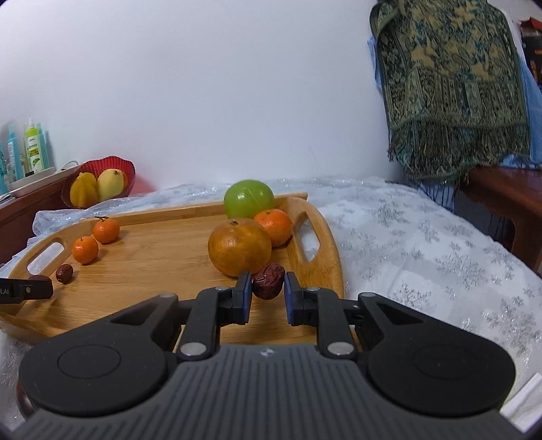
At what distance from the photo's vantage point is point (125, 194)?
1.803 feet

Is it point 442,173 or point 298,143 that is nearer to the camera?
point 442,173

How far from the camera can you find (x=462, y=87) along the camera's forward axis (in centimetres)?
47.2

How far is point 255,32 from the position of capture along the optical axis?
54.6 centimetres

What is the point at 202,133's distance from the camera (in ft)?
2.14

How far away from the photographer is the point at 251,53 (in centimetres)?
57.1

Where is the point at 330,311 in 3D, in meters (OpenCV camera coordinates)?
(0.021, 0.032, 0.080)

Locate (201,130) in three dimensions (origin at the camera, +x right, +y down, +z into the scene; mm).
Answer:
(-185, -237, 649)

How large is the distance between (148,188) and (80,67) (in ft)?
1.67

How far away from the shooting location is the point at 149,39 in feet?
1.77

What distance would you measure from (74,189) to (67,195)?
8.3cm

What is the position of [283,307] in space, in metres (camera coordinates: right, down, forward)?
(0.010, 0.066, 0.175)

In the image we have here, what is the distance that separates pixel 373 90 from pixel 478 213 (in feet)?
1.42

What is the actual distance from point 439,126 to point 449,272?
18.69 inches

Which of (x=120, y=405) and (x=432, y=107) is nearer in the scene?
(x=120, y=405)

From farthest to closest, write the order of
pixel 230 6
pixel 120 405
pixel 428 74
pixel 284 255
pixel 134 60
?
1. pixel 134 60
2. pixel 230 6
3. pixel 428 74
4. pixel 284 255
5. pixel 120 405

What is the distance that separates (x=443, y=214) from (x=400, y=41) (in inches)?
20.12

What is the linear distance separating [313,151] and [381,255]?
0.48m

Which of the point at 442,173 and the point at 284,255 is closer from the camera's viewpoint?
the point at 284,255

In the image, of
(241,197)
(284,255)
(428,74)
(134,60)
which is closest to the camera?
(284,255)

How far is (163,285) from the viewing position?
0.21m

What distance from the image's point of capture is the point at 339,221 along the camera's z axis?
319 millimetres

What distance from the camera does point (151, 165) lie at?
0.68 m
